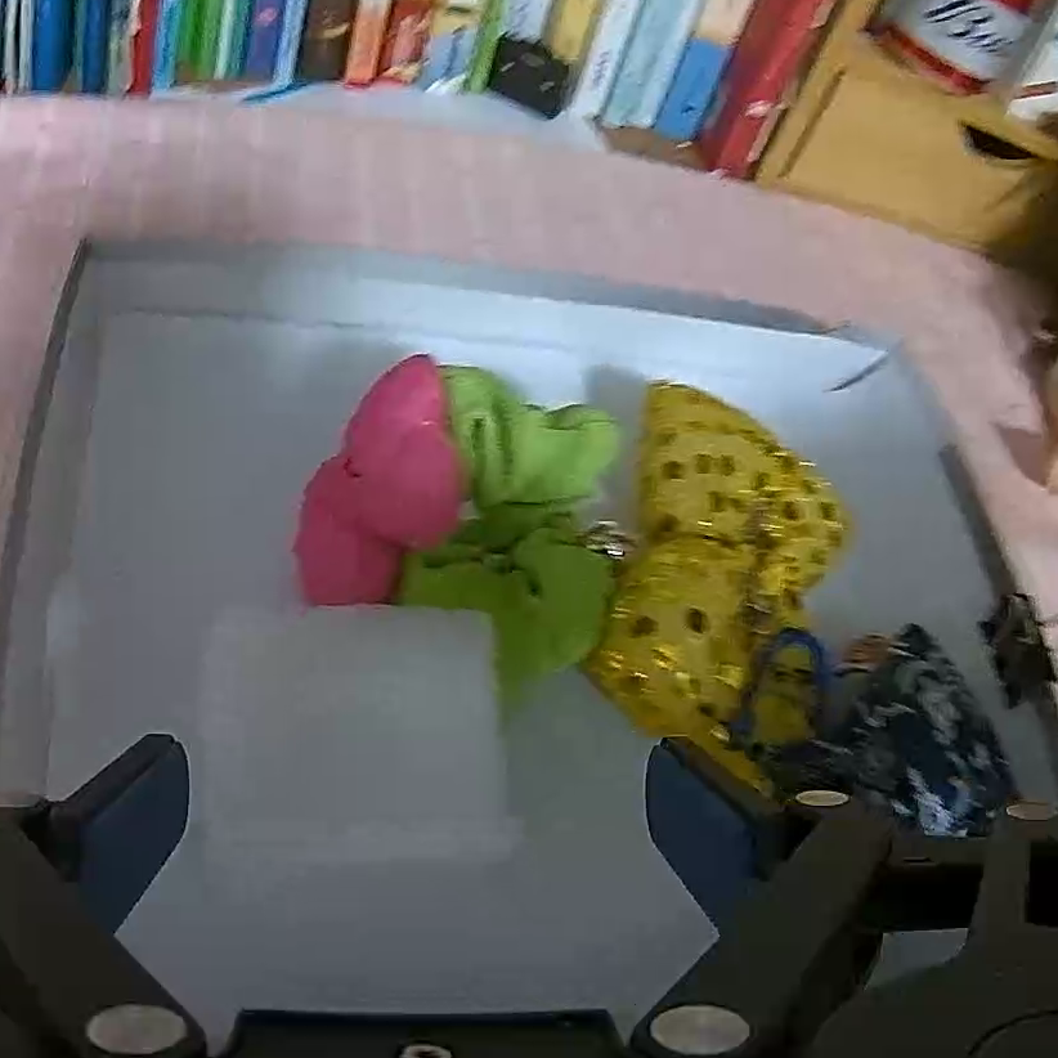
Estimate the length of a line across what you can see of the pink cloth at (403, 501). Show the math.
True span ≈ 3.4 cm
Endpoints: (333, 457), (451, 531)
Span in pixels = √((451 − 333)² + (531 − 457)²) = 139 px
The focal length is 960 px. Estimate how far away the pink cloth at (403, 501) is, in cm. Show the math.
Distance = focal length × true span / span in pixels = 960 × 3.4 / 139 = 23.5 cm
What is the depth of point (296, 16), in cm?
38.2
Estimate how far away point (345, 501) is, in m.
0.224
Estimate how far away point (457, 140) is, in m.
0.401
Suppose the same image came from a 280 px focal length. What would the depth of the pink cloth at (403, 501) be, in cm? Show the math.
Distance = focal length × true span / span in pixels = 280 × 3.4 / 139 = 6.8 cm
